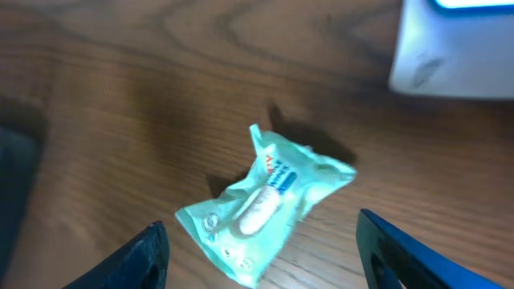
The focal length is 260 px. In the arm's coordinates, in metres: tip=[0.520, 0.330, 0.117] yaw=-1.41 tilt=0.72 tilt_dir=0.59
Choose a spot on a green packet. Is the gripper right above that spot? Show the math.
Green packet: at (239, 225)
Where the gripper would land: (304, 219)
Error right in the image ≈ -0.041 m
Error up in the image ≈ -0.003 m
Image right, in the arm's axes = (cos(yaw), sin(yaw)) = (cos(-1.41), sin(-1.41)) = (0.160, -0.987)
Image up, in the arm's axes = (-sin(yaw), cos(yaw)) = (0.987, 0.160)
Move = error right × image right + error up × image up = -0.041 × (0.160, -0.987) + (-0.003) × (0.987, 0.160) = (-0.010, 0.040) m
New position = tip + move = (0.520, 0.330) + (-0.010, 0.040) = (0.510, 0.370) m
Distance to move = √((-0.010)² + 0.040²) = 0.041 m
Lined up (within 0.02 m)? 0.041 ≥ 0.02, so no
